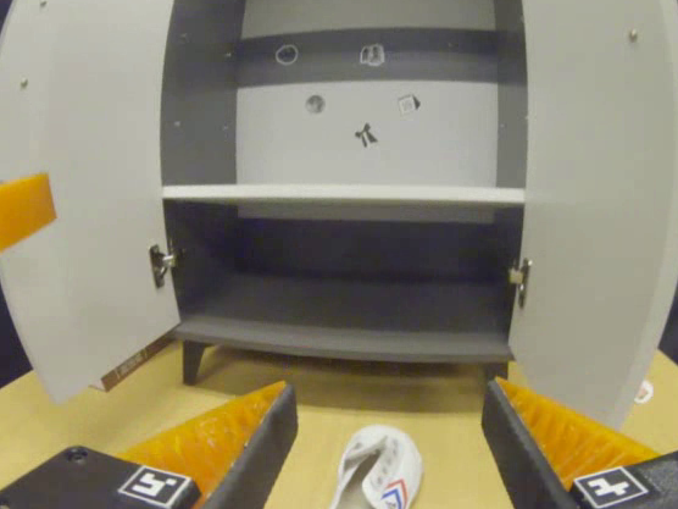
Seen from the camera, the spot at pixel (x=368, y=45) lies further off than the spot at pixel (x=151, y=333) by about 170 millimetres.
The camera is separated from the spot at pixel (x=61, y=265) by 316 millimetres.
The spot at pixel (x=356, y=239) is at a depth of 704 millimetres.
Measured point to point, the spot at pixel (x=368, y=45) and the spot at pixel (x=194, y=108) are 341 millimetres apart.
The spot at pixel (x=479, y=315) appears at a camera distance of 525 millimetres.
The depth at the spot at pixel (x=194, y=108) is 555 millimetres.
The spot at pixel (x=442, y=443) is at a depth of 426 millimetres.
